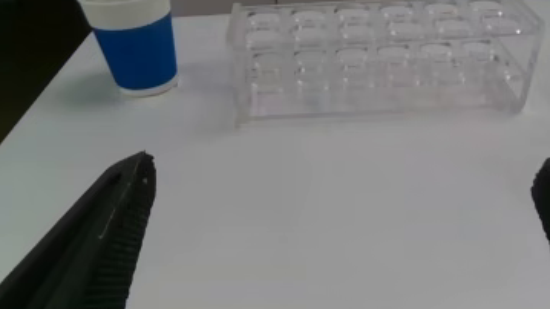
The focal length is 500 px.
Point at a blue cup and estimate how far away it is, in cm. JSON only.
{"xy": [124, 32], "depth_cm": 41.6}
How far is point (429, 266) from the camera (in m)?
0.289
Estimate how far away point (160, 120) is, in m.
0.428
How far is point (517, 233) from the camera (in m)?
0.304
